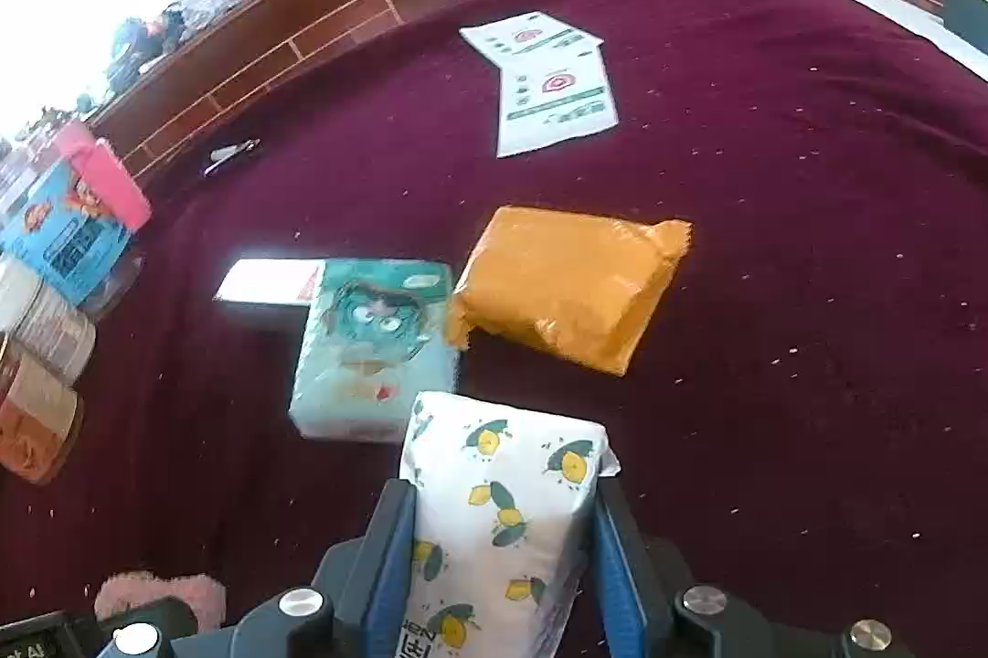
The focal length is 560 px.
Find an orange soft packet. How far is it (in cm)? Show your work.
Position in the image: (569, 294)
Endpoints: (466, 264), (660, 300)
Size in pixels = √((660 − 466)² + (300 − 264)²) = 197 px
Real size ≈ 7.1 cm
Depth = focal length × real size / size in pixels = 560 × 7.1 / 197 = 20.2 cm
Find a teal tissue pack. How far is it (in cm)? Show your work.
Position in the image: (373, 363)
Endpoints: (301, 346), (457, 354)
Size in pixels = √((457 − 301)² + (354 − 346)²) = 156 px
Real size ≈ 5.7 cm
Depth = focal length × real size / size in pixels = 560 × 5.7 / 156 = 20.5 cm
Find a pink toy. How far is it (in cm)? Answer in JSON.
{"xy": [200, 599], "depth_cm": 17.3}
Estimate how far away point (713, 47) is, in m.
0.29
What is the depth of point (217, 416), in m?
0.25
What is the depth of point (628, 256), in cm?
18.6
